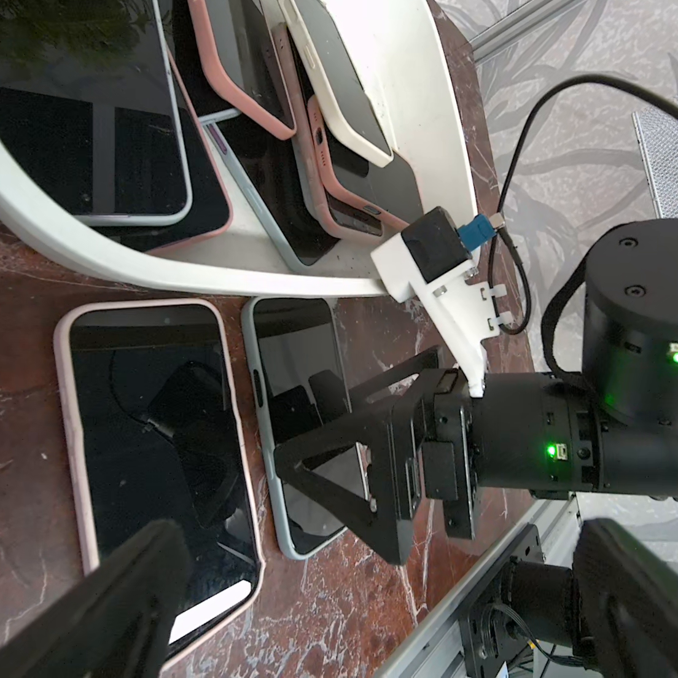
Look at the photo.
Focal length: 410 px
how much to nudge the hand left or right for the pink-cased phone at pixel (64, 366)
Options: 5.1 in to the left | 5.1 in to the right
5.1 in to the left
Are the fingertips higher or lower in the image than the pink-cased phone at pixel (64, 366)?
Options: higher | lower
lower
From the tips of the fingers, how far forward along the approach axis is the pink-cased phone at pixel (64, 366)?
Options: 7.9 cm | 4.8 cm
7.9 cm
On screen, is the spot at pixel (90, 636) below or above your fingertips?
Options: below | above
below
